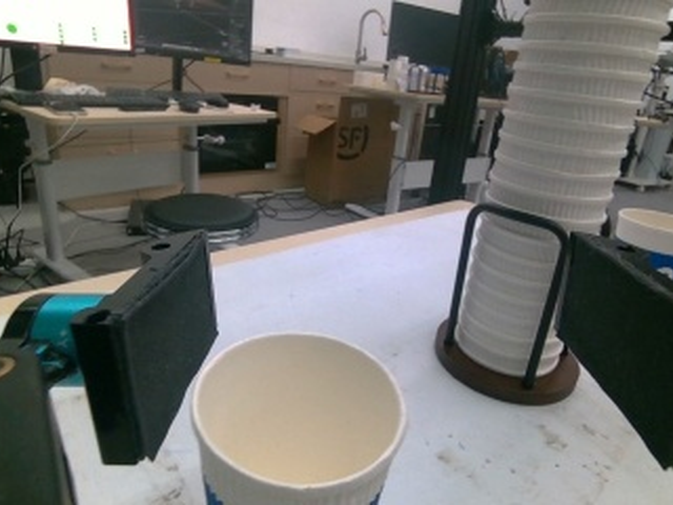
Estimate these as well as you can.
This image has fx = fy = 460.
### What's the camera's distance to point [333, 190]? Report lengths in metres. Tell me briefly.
Somewhere near 2.73 meters.

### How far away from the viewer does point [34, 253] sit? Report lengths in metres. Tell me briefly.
Maybe 1.72 meters.

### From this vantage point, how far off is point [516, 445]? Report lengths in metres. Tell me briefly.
It's roughly 0.27 meters from the lens.

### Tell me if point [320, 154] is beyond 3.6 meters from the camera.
No.

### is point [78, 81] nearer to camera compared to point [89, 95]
No.

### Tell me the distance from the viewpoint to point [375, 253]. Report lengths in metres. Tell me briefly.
Roughly 0.54 meters from the viewpoint.

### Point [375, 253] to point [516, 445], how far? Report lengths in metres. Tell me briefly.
I get 0.29 meters.

